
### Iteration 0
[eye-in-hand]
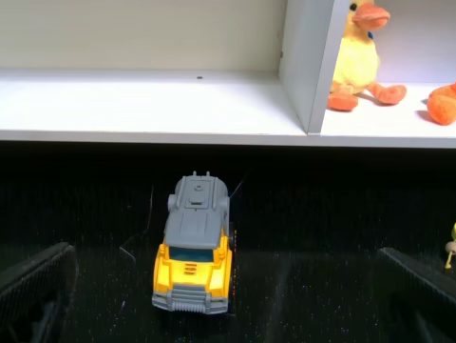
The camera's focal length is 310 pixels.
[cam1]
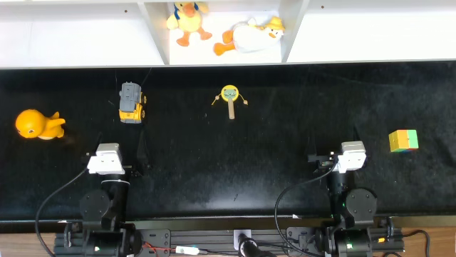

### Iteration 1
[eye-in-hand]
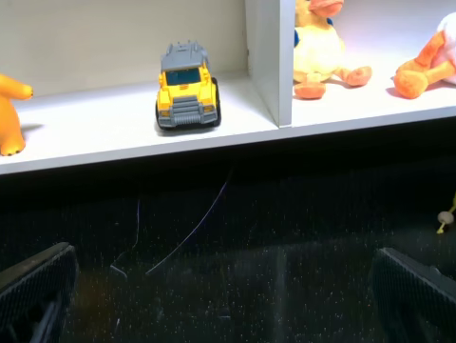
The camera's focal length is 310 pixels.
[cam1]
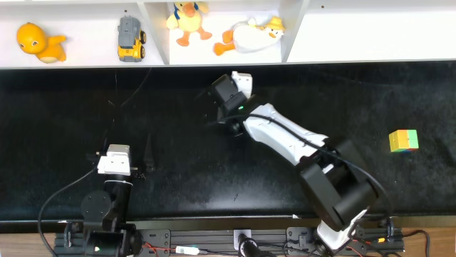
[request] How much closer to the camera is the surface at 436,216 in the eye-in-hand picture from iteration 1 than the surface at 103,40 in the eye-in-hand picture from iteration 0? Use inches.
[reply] 4.0 inches
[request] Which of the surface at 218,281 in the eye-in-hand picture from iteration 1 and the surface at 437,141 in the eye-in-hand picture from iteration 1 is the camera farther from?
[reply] the surface at 437,141 in the eye-in-hand picture from iteration 1
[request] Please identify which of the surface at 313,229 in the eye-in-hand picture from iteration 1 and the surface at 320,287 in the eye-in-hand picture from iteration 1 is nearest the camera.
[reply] the surface at 320,287 in the eye-in-hand picture from iteration 1
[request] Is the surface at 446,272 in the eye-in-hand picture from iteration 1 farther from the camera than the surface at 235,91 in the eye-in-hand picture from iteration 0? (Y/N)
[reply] N
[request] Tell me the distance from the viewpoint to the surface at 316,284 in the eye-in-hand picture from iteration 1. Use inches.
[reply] 10.5 inches
